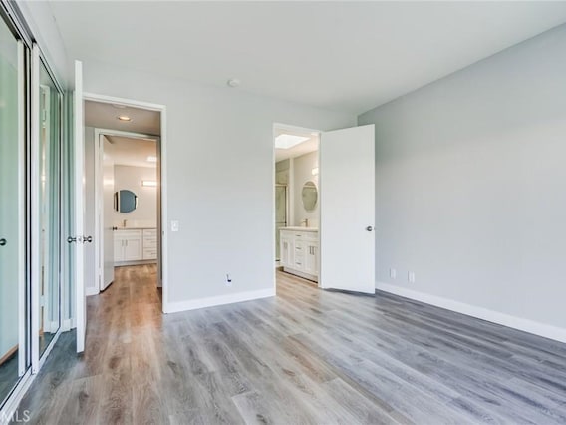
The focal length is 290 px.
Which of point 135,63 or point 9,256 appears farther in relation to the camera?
point 135,63

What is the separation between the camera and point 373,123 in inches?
173

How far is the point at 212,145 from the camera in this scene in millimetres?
3621

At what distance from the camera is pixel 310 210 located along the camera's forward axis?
631 centimetres

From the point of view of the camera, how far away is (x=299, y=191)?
6693 mm

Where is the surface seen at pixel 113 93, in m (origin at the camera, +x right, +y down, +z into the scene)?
(-1.76, -1.24, 3.14)

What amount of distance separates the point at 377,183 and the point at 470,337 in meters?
2.38

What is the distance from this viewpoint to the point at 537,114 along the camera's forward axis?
2.56 meters

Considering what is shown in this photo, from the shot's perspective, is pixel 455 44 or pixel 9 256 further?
pixel 455 44

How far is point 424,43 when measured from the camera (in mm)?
2675

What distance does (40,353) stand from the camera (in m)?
2.24

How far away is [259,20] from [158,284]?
388 centimetres

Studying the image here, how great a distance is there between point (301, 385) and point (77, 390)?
1.38 metres

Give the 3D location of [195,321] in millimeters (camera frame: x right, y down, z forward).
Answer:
(-889, 1120, 3068)

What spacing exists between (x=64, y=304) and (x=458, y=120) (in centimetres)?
455

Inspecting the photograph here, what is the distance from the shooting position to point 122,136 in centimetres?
455

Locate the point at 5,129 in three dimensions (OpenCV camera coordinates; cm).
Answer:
(-174, -52, 193)

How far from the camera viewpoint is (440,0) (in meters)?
2.14

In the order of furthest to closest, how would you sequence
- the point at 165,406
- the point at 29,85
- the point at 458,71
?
the point at 458,71, the point at 29,85, the point at 165,406

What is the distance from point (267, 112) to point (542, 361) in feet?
12.2

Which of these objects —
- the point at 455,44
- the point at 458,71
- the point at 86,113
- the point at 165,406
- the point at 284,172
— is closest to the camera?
the point at 165,406

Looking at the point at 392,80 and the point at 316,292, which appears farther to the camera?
the point at 316,292

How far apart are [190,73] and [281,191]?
4.17 m
